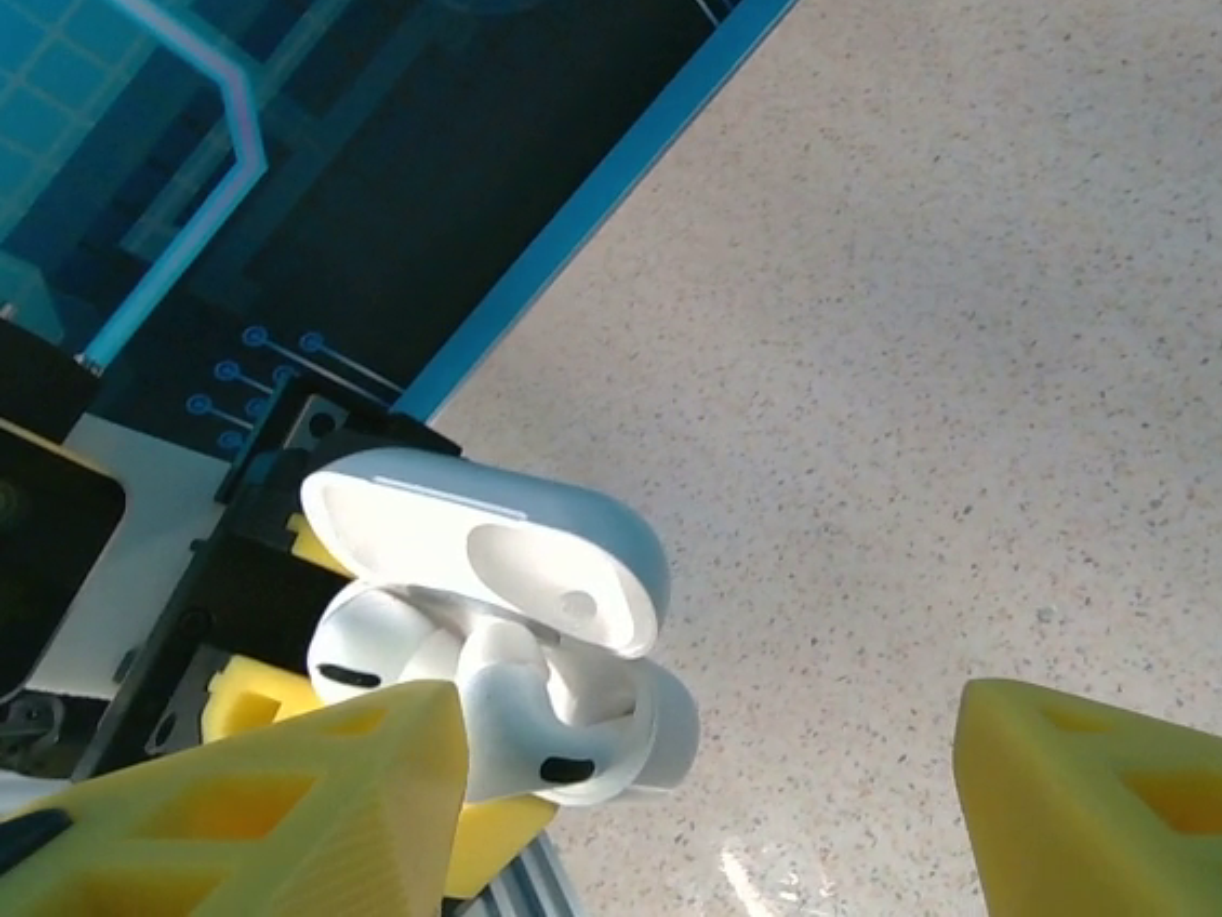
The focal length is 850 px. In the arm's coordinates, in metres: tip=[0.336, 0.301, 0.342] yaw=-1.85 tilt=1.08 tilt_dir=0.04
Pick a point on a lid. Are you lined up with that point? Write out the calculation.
Lid: at (554, 554)
Going straight down, the gripper lands at: (1130, 851)
Gap right in the image: about -0.020 m
Gap up in the image: about 0.021 m
Image right, in the arm's axes = (cos(yaw), sin(yaw)) = (cos(-1.85), sin(-1.85)) = (-0.276, -0.961)
Image up, in the arm's axes = (-sin(yaw), cos(yaw)) = (0.961, -0.276)
Move = gap right * image right + gap up * image up = -0.020 * (-0.276, -0.961) + 0.021 * (0.961, -0.276) = (0.026, 0.013) m
Goal = tip + move = (0.336, 0.301) + (0.026, 0.013) = (0.362, 0.314) m
Length of the move = sqrt(0.026^2 + 0.013^2) = 0.029 m
Lined up (within 0.02 m)? 0.029 >= 0.02, so no
